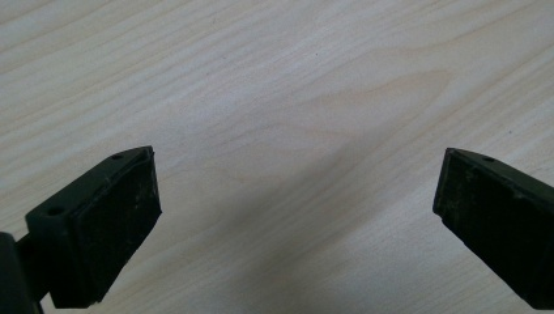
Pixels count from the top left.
Query: distance from camera to the surface at 260,157?
Result: Estimated at 13.7 centimetres.
Query: please estimate depth for the surface at 310,275
Result: It's roughly 13.3 centimetres from the lens.
Query: In this picture, how far from the camera is the surface at 21,21?
Result: It's 14.2 centimetres away.
Query: Determine whether the surface at 143,296 is located at a distance greater than 30 centimetres from the camera. Yes or no?
Result: No.
Query: Give me the range from the camera to the surface at 280,28.
Result: Maybe 14.1 centimetres.
Query: Determine whether the surface at 464,39 is positioned at a distance of less than 6 centimetres from the camera. Yes or no?
Result: No.
Query: Please estimate how far the surface at 276,254 lies from the surface at 21,21.
Result: Approximately 17.1 centimetres.
